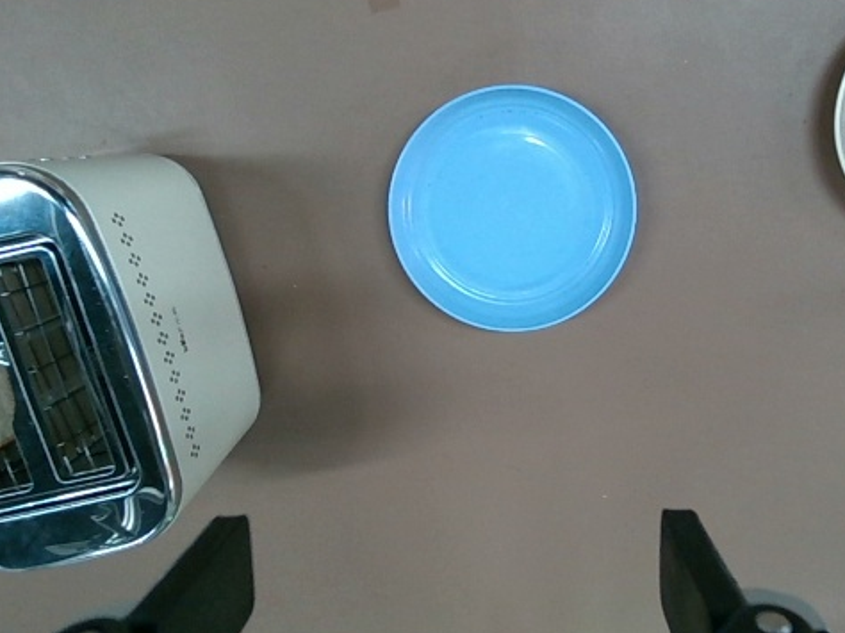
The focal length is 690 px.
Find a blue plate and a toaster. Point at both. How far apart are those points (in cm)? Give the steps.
Blue plate: at (512, 200), depth ≈ 56.8 cm
Toaster: at (84, 259), depth ≈ 39.4 cm
Difference in the image plane ≈ 25.3 cm
Depth difference = 56.8 − 39.4 = 17.4 cm
Total distance = √(difference in the image plane² + depth difference²) = √(25.3² + 17.4²) = 30.7 cm
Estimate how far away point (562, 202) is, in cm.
56.9
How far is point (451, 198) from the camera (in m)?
0.566
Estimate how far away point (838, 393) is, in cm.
61.7
